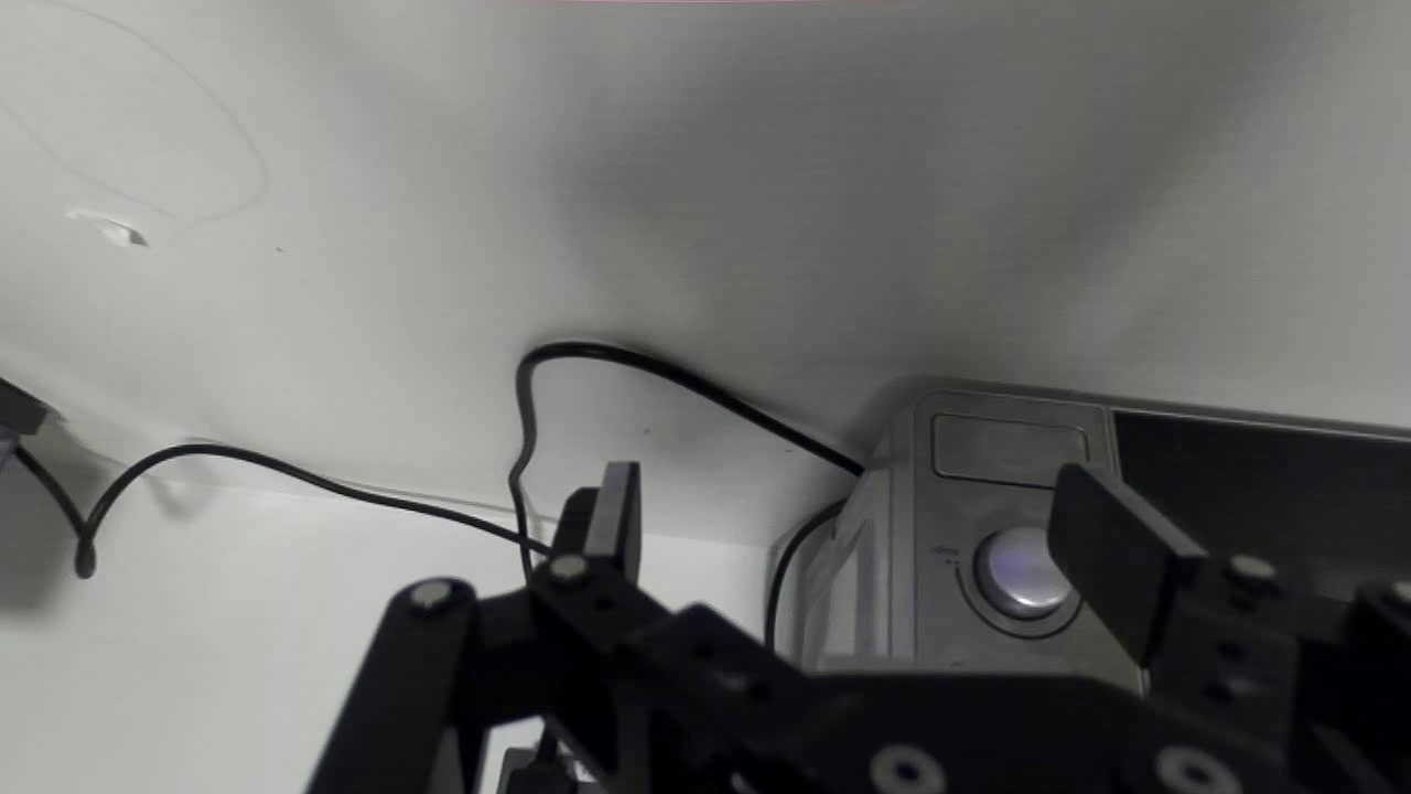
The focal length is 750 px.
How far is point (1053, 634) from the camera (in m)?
0.261
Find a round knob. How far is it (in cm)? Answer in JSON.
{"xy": [1026, 588], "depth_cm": 25.8}
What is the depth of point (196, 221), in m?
0.288
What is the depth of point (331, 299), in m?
0.329
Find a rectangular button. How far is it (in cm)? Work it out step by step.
Location: (997, 450)
Opposite edges: (932, 443), (1087, 460)
Span in pixels = sqrt((1087 - 932)**2 + (460 - 443)**2) = 156 px
Actual span ~ 5.9 cm
Distance = focal length * actual span / span in pixels = 750 * 5.9 / 156 = 28.4 cm
